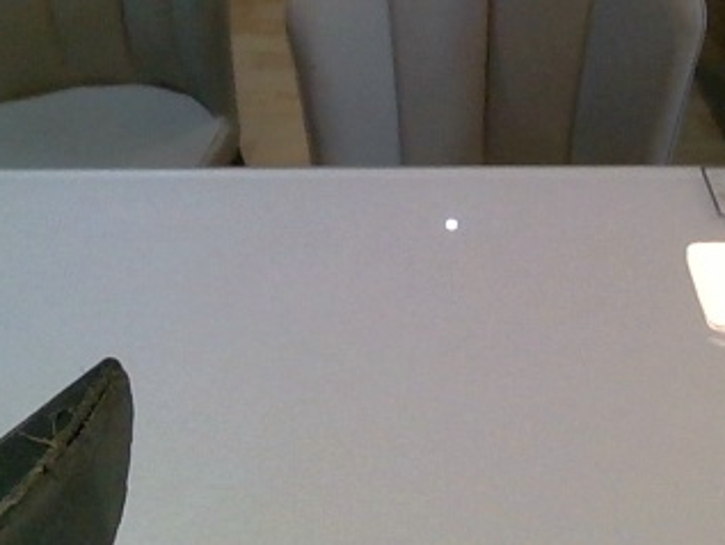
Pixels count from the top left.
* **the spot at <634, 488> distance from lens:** 52 cm.
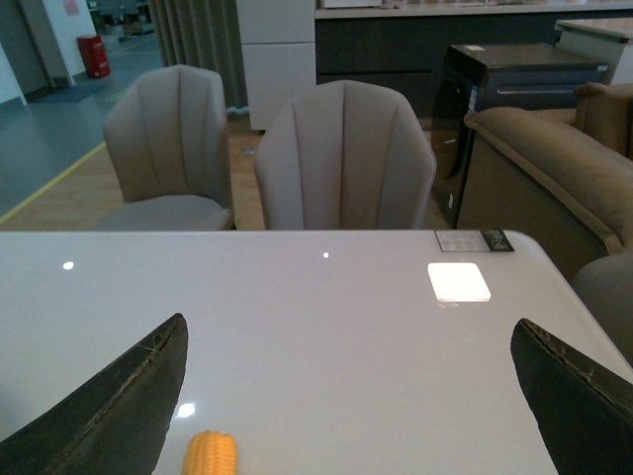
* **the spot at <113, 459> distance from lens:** 7 cm.
